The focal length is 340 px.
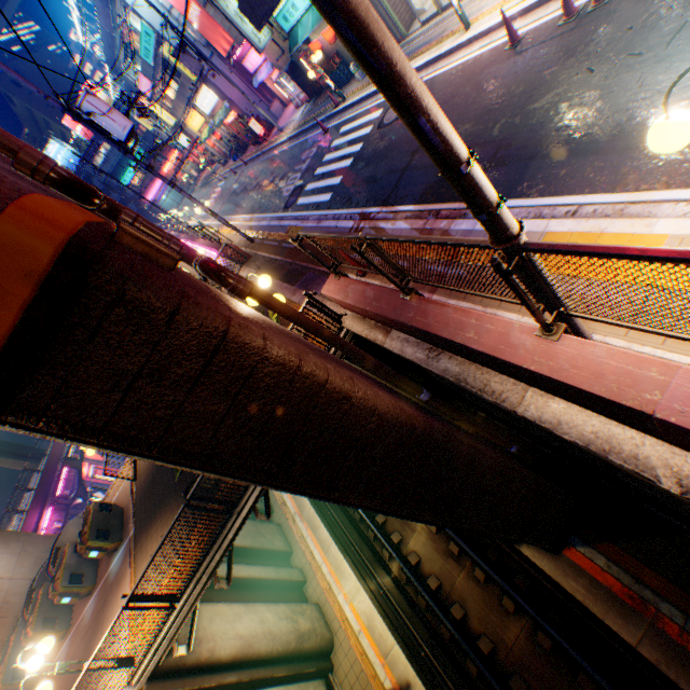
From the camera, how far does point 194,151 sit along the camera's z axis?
5456 centimetres

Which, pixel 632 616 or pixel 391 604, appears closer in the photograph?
pixel 632 616

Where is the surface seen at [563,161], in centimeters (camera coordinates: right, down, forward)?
(379, -319, 598)

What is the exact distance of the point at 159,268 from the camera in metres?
2.94

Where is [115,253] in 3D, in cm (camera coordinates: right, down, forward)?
(-169, -67, 255)

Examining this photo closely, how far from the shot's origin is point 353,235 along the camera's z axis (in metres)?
4.95

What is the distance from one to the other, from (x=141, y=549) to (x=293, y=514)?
6.54 m

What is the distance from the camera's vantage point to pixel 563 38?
7.39m

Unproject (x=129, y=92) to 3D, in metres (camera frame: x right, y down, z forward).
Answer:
(-28.17, -33.11, 45.19)

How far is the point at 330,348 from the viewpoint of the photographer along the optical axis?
791 centimetres

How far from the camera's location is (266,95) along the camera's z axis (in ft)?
86.9

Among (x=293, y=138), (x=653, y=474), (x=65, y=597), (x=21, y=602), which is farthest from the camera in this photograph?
(x=293, y=138)

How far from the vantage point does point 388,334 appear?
21.6ft

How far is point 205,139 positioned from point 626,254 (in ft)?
136

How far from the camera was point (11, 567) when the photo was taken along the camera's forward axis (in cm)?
1673

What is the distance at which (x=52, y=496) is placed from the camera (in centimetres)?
2669

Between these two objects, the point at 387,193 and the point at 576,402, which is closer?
the point at 576,402

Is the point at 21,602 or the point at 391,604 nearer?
the point at 391,604

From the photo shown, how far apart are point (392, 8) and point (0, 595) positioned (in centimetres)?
2997

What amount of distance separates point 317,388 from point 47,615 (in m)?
15.6

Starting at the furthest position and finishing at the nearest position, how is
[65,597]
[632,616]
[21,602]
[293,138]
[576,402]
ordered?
1. [293,138]
2. [21,602]
3. [65,597]
4. [632,616]
5. [576,402]

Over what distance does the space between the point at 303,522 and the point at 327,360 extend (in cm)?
1334

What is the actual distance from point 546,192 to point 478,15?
27.4 ft
